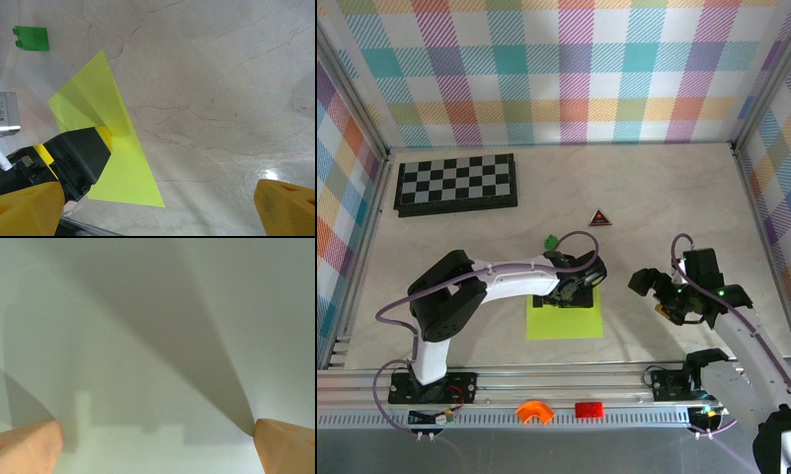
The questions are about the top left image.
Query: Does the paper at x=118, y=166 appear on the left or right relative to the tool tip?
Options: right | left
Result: left
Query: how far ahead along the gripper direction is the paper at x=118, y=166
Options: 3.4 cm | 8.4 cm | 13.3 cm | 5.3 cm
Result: 13.3 cm
